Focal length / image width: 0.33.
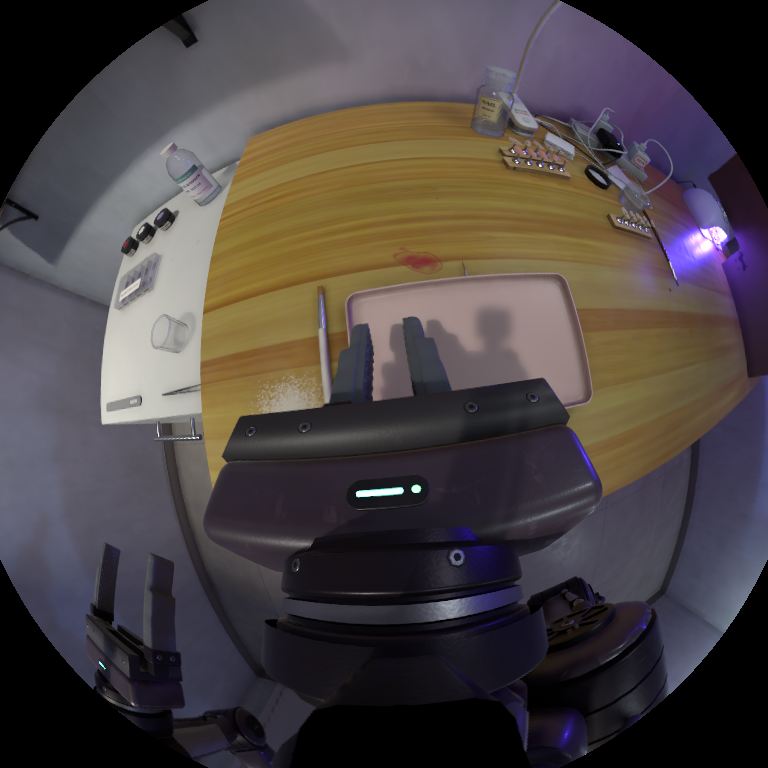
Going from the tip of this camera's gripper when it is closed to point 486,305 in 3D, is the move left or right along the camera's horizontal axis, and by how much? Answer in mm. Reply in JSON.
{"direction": "right", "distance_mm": 91}

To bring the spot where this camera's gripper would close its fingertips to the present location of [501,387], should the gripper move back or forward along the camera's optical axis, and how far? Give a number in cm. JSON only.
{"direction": "back", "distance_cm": 8.6}

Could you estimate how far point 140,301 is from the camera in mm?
327

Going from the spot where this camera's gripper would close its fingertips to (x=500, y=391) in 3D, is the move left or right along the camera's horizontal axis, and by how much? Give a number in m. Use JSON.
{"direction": "right", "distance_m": 0.034}

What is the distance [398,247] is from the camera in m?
0.235

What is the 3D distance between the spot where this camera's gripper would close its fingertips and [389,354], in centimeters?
5.9

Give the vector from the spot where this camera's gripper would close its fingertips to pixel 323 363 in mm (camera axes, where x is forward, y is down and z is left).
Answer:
(61, 14, 56)

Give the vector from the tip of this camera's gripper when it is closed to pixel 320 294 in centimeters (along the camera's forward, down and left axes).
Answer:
(7.1, -5.5, 6.4)

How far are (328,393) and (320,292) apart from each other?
99mm

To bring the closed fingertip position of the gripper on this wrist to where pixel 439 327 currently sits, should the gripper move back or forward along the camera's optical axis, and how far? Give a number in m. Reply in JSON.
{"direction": "forward", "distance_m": 0.055}

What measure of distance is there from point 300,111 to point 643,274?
0.672 metres

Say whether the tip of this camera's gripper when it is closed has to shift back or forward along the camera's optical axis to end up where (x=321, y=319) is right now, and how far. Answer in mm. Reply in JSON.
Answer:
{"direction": "forward", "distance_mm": 66}

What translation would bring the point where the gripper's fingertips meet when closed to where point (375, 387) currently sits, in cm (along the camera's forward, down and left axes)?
(5.8, 3.5, 0.9)

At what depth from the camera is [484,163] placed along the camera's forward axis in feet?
0.790

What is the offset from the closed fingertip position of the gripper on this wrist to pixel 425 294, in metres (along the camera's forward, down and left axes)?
(0.059, -0.049, -0.036)

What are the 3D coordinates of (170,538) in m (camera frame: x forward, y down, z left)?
(0.817, 0.809, 1.118)

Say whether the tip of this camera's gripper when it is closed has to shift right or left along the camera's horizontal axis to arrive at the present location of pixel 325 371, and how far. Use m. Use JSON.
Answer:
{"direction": "left", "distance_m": 0.054}

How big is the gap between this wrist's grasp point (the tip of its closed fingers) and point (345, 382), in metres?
0.063

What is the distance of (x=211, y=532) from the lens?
50mm
